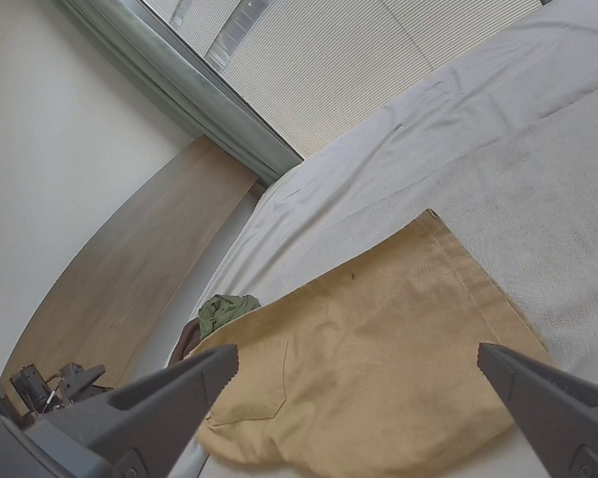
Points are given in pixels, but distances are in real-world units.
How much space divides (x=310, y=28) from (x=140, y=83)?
0.963m

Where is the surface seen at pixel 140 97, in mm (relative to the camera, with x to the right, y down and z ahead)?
(-917, -750, 1245)

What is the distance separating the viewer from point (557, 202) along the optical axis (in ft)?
0.533

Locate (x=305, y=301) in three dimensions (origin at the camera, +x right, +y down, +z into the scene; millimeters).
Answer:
(7, 91, 376)

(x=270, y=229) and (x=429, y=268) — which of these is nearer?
(x=429, y=268)

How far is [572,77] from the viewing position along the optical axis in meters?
0.198

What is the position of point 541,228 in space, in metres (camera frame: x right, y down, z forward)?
(0.214, -0.005, 0.168)

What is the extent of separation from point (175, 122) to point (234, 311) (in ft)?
4.112

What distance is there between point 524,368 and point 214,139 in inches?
58.12

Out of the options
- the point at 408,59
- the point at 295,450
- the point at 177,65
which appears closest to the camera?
the point at 295,450

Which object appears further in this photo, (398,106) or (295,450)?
(398,106)

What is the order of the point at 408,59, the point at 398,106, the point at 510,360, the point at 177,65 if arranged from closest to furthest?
the point at 510,360
the point at 398,106
the point at 408,59
the point at 177,65

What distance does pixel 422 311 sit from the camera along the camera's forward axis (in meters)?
0.228

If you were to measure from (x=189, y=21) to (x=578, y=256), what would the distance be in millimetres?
1670

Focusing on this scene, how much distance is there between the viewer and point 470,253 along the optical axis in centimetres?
22.3

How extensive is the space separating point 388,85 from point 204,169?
0.966 m

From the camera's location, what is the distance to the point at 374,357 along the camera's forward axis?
242 millimetres

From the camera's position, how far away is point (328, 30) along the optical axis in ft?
2.883

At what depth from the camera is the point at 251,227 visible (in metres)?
1.126

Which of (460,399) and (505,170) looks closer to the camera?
(460,399)

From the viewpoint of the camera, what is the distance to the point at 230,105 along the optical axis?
45.99 inches

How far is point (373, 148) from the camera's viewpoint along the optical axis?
0.621 meters

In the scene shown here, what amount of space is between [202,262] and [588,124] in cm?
127.8
